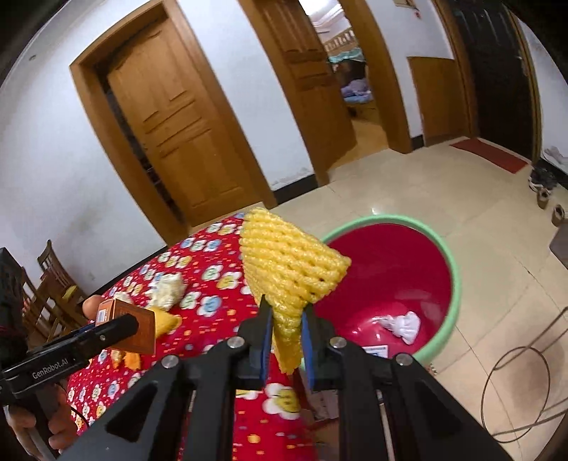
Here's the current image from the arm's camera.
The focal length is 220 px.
(1) Please determine whether pixel <258, 270> is closer to the camera than the crumpled white tissue at <403, 326>.
Solution: Yes.
(2) I want to know how far pixel <392, 281> is from the camera.
Solution: About 36.6 cm.
(3) Depth comparison between pixel <357, 259> and pixel <222, 113>: which is farther?
Solution: Pixel <222, 113>.
(4) Is it the case that pixel <330, 116> lies farther from the camera than pixel <350, 86>?
Solution: No.
(5) I'd like the distance from the camera to pixel <180, 307>.
Solution: About 30.7 cm.
